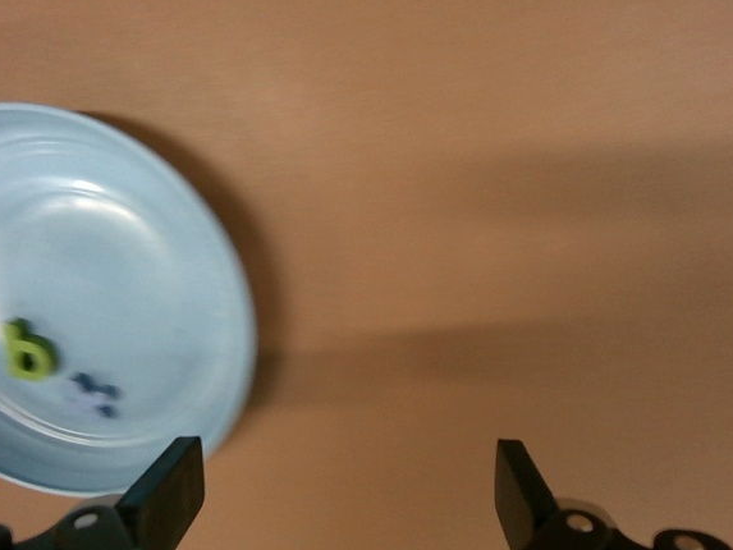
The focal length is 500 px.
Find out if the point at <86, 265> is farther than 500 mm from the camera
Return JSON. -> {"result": false}
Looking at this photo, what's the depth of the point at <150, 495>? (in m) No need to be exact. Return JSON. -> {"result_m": 0.12}
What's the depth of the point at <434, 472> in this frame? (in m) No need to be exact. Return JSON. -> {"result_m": 0.27}
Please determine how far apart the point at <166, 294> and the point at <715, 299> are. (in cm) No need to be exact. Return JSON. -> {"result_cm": 27}
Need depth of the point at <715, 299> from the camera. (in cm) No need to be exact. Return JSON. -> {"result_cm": 24}
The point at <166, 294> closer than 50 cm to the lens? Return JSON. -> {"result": true}
